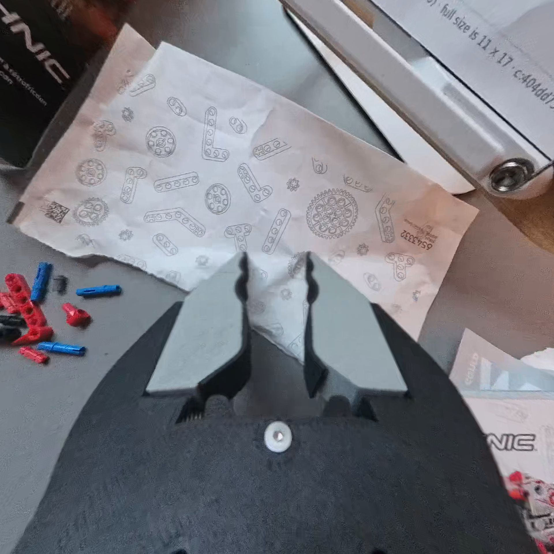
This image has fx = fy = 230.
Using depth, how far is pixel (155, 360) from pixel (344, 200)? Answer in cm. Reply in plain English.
Just about 12.5 cm.

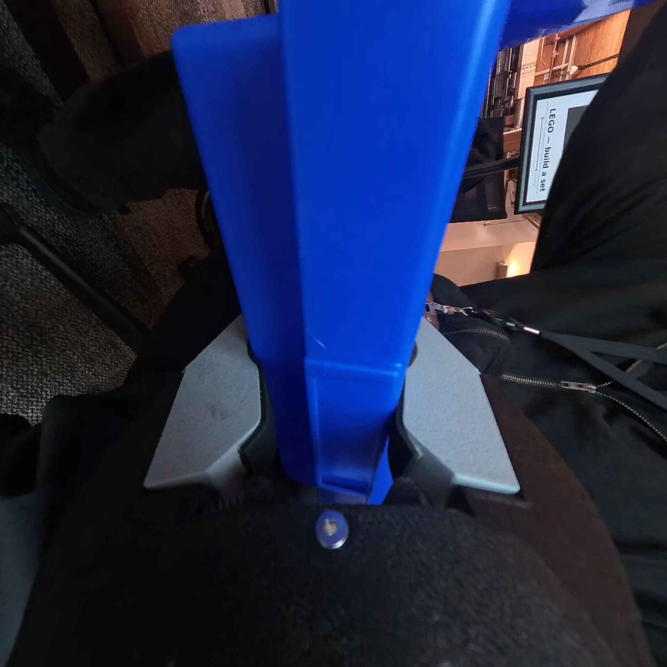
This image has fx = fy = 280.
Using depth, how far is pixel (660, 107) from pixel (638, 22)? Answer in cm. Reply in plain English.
Just about 409.0 cm.

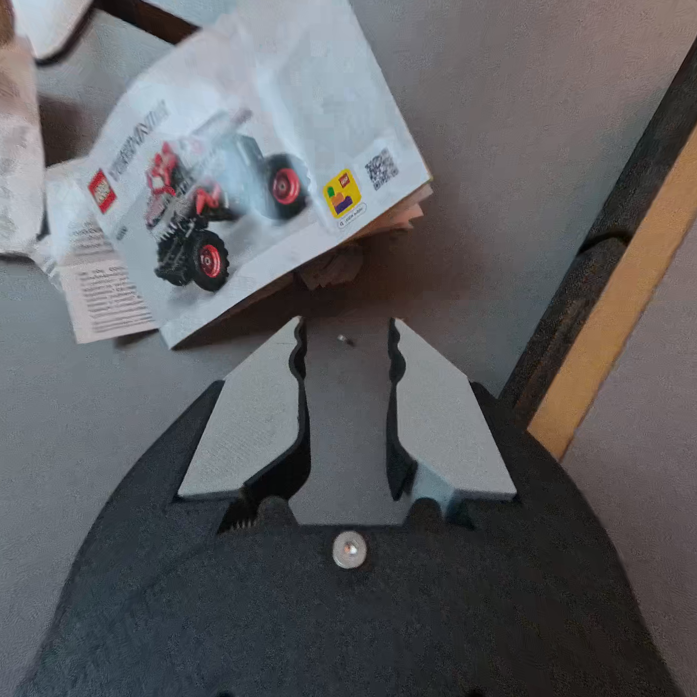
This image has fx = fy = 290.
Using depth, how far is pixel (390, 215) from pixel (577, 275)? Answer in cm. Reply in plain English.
Just about 12.9 cm.

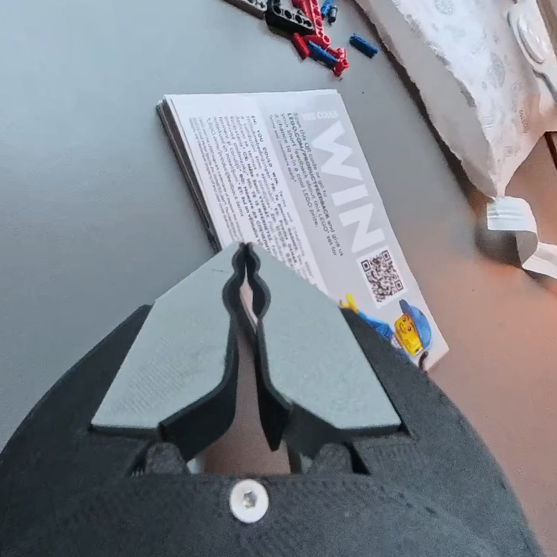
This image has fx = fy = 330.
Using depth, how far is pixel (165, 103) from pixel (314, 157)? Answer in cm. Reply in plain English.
Just about 9.3 cm.

